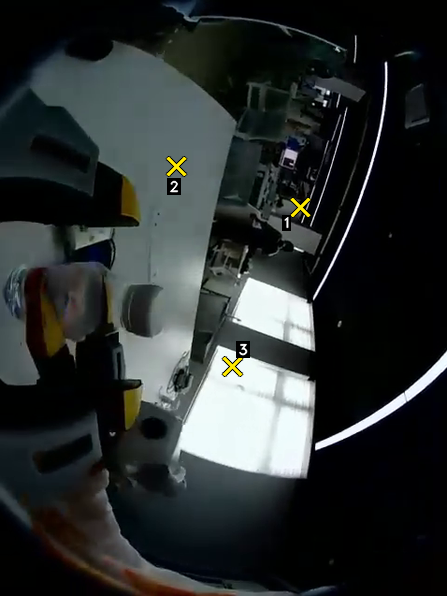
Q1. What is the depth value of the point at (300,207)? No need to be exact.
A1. 5.2 m

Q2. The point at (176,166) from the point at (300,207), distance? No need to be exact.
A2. 5.8 m

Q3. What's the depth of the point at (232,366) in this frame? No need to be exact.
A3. 3.0 m

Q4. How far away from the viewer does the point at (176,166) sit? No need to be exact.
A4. 0.5 m

